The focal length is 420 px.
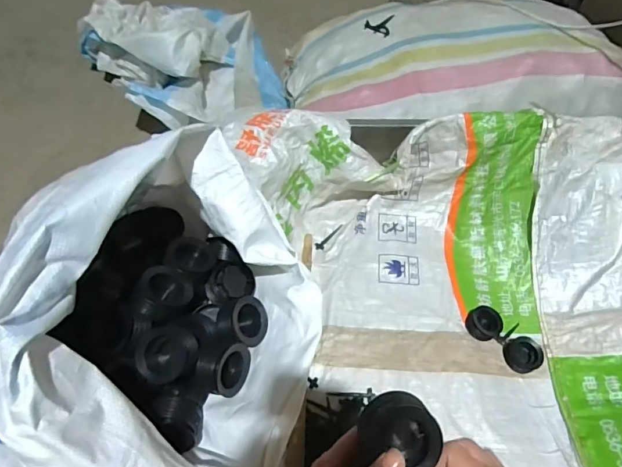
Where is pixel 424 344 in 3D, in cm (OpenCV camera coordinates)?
(20.6, 19.9, 73.5)

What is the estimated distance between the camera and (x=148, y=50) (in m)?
1.159

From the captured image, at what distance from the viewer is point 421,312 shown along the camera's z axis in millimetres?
779

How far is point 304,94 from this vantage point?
1020 mm

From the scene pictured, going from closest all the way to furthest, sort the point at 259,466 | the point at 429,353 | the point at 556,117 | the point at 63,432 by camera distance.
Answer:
the point at 63,432 < the point at 259,466 < the point at 429,353 < the point at 556,117

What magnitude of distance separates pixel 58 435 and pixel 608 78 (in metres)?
1.179

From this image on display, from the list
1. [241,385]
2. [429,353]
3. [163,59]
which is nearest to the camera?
[241,385]

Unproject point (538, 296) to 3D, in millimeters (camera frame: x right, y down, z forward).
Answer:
(447, 123, 782)

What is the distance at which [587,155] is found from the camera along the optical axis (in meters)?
0.757

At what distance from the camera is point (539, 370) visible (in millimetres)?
718

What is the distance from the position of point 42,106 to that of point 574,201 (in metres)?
1.359

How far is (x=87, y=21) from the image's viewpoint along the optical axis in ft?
3.839

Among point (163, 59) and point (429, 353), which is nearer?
point (429, 353)

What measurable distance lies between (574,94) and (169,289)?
0.978 metres

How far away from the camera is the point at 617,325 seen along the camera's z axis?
2.317 ft

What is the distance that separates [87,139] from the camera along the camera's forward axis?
1124 millimetres

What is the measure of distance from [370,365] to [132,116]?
37.07 inches

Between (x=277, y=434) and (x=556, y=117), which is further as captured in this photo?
(x=556, y=117)

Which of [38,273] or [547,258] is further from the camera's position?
[547,258]

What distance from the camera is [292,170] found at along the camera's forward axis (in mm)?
828

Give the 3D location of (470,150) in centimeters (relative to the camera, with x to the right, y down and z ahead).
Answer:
(32.4, -16.6, 82.5)

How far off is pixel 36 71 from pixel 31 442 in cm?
136.8

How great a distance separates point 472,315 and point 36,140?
1.100 meters
